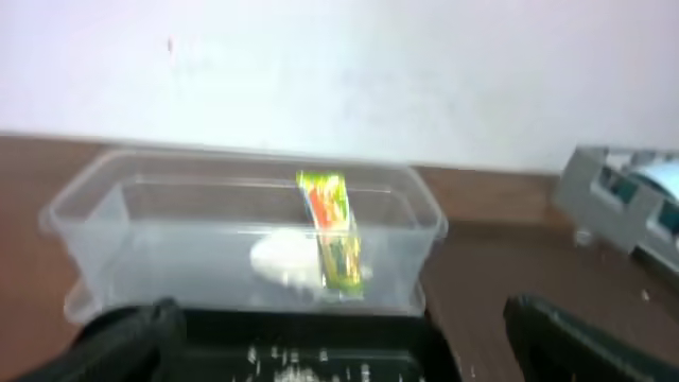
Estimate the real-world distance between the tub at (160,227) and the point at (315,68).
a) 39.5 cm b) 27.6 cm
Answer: a
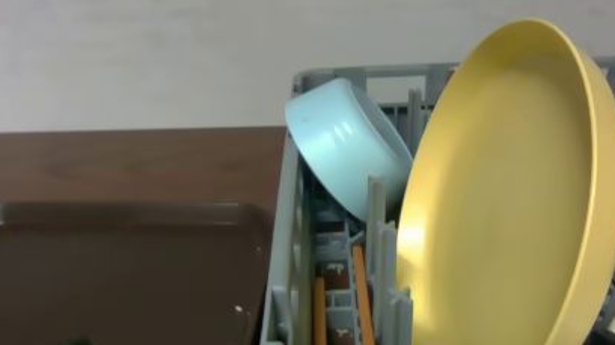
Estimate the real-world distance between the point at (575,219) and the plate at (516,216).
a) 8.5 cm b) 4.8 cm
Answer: b
